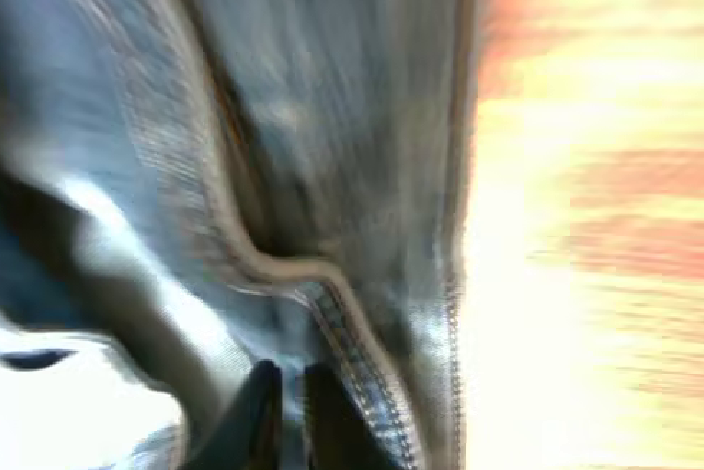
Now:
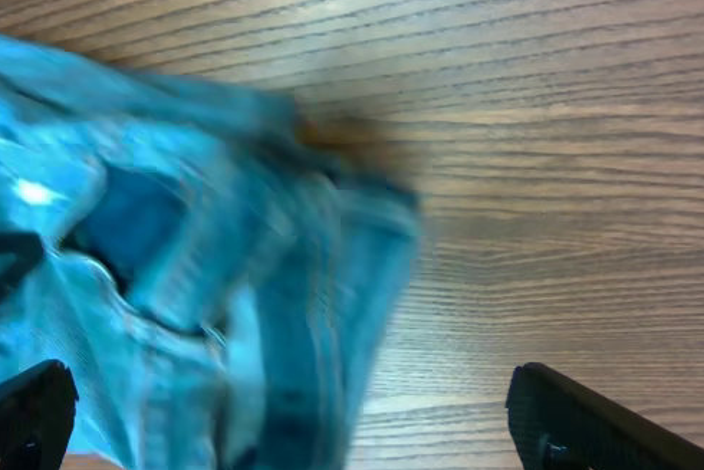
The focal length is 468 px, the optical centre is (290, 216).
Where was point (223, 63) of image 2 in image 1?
out of view
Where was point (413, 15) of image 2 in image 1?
out of view
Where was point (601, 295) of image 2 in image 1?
out of view
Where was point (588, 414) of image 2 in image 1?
on the gripper
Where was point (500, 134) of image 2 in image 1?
out of view
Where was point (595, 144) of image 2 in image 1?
out of view
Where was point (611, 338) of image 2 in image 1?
out of view
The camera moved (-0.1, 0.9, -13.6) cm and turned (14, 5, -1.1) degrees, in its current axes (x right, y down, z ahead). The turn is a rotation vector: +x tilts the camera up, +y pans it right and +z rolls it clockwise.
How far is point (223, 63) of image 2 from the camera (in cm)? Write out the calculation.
Same point in image 1: out of view, so can't triangulate
Depth by eye ≈ 23.6 cm
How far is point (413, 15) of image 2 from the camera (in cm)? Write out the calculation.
Same point in image 1: out of view, so can't triangulate
Depth by eye ≈ 21.6 cm
